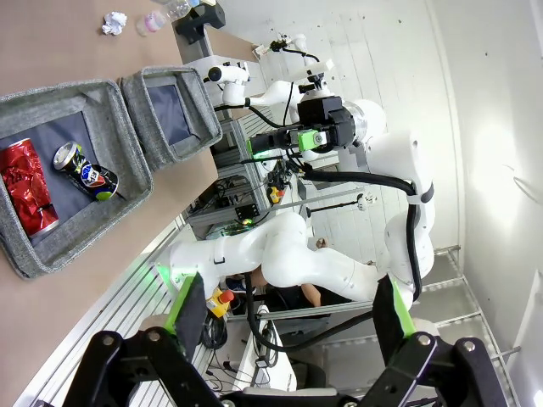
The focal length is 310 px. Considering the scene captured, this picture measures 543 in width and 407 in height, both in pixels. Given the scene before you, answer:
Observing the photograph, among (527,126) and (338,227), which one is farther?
(338,227)

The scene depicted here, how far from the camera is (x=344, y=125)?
0.446 metres

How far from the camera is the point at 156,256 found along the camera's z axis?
813mm

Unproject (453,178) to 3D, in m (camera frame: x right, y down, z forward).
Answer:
(2.047, -0.335, 3.120)

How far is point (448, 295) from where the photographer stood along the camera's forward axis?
9.932 feet

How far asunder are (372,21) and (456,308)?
3181mm

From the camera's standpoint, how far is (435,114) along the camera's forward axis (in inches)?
114.08

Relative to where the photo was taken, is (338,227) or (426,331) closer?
(426,331)

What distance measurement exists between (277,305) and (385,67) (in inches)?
102.54

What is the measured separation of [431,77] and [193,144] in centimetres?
294.2

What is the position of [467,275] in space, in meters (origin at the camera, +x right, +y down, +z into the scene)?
(2.328, 0.815, 3.154)

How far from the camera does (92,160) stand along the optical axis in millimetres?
470

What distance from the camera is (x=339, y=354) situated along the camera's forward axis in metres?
2.934

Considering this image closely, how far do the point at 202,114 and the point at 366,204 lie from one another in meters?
2.752

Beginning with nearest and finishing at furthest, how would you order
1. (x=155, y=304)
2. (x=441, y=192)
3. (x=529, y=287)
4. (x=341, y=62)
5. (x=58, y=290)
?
1. (x=58, y=290)
2. (x=155, y=304)
3. (x=529, y=287)
4. (x=341, y=62)
5. (x=441, y=192)

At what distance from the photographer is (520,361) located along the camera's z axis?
69.42 inches

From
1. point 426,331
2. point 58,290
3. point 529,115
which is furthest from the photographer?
point 529,115

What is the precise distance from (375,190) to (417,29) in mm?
1818

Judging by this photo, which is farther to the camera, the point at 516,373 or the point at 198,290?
the point at 516,373

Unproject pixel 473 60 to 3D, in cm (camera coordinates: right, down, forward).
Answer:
(171.7, -127.0, 205.0)

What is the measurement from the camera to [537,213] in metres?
1.593

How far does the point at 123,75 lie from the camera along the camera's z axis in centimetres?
58.0

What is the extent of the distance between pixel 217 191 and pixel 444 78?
2580mm
